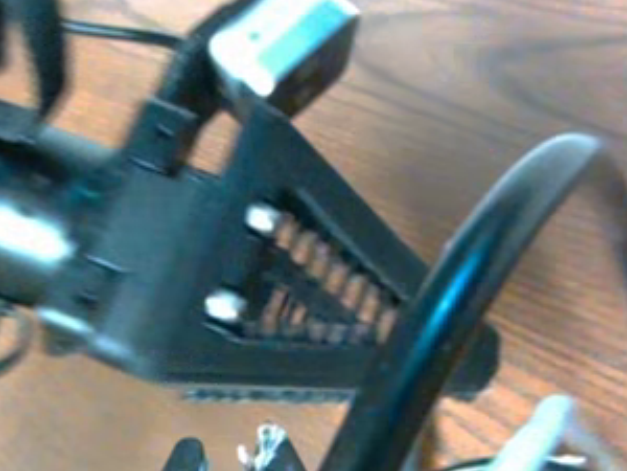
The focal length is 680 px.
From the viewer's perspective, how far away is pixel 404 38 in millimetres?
491

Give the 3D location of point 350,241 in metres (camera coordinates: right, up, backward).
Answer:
(0.008, -0.001, -0.154)

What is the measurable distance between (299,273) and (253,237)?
1.5 centimetres

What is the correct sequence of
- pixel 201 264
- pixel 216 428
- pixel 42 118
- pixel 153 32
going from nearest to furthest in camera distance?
pixel 201 264, pixel 42 118, pixel 216 428, pixel 153 32

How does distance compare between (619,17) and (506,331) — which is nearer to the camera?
(506,331)

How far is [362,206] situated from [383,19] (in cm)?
38.4

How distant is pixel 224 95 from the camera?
21.6 cm

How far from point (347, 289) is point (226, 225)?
0.04 m

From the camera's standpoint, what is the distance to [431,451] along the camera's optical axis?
34.6 centimetres

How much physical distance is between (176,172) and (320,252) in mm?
40

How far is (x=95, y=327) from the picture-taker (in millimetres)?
142

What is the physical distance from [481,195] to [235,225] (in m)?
0.29

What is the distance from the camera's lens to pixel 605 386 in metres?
0.34

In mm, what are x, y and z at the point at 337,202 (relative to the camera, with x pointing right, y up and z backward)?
(5, 7, -154)

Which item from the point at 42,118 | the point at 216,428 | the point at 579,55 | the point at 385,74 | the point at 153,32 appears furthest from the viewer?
the point at 153,32

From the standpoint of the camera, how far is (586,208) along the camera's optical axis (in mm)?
384

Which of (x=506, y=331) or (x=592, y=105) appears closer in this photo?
(x=506, y=331)

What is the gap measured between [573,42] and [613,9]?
30 millimetres

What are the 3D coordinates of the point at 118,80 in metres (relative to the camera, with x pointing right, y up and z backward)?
(-0.176, 0.139, -0.594)

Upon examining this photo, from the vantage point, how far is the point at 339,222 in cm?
15.3

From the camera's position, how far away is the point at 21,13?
0.17 m

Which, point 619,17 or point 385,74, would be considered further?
point 385,74

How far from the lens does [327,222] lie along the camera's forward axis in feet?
0.50
